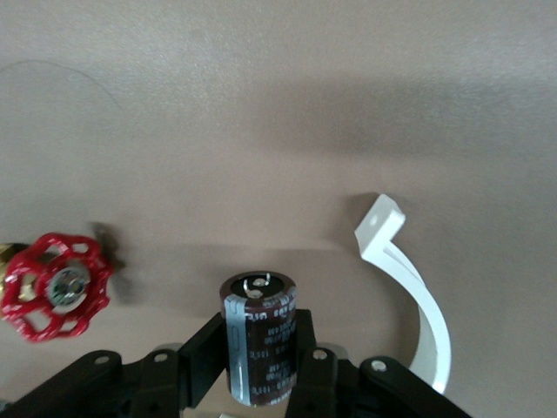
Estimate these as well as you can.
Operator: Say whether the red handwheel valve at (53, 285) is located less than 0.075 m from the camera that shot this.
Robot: no
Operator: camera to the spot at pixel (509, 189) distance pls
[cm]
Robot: 16.2 cm
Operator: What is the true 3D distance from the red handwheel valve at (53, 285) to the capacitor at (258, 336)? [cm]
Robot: 9.9 cm
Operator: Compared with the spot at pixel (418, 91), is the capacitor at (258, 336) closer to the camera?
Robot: yes
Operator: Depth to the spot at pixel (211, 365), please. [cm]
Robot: 12.9 cm
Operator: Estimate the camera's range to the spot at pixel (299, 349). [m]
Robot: 0.124 m
